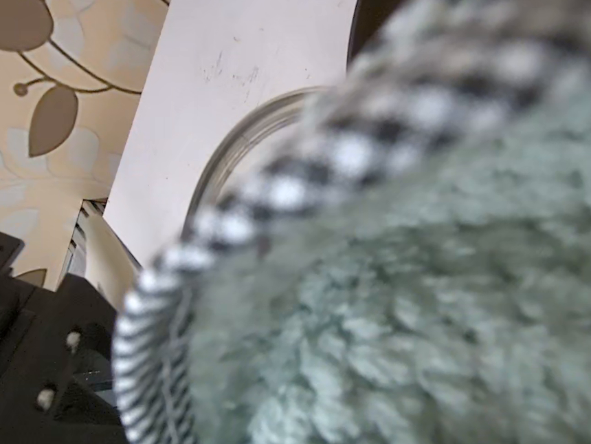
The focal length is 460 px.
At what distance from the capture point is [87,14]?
2.263 ft

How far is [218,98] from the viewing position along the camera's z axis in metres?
0.564

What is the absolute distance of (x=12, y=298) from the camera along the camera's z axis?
6.66 inches

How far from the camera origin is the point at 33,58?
26.42 inches

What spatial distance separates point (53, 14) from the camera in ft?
2.180

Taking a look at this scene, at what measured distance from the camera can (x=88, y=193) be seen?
0.801m

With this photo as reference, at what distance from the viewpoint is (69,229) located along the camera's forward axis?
81.0 cm

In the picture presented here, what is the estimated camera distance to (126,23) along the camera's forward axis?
724mm

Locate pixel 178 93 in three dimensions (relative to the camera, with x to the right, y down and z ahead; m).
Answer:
(-0.147, -0.148, 0.615)

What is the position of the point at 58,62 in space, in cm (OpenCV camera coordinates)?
(-33.2, -20.4, 69.2)

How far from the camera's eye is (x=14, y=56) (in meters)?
0.658
